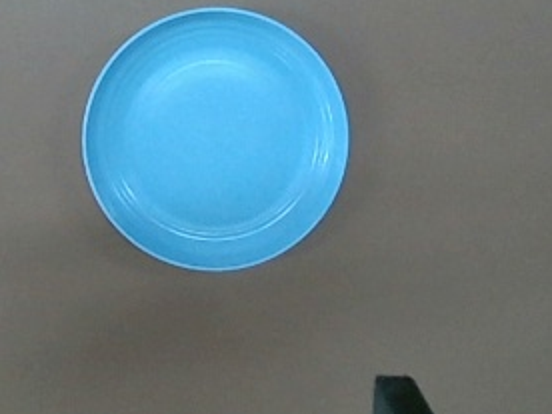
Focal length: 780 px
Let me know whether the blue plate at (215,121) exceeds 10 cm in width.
Yes.
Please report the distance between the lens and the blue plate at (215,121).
Its depth is about 591 mm.
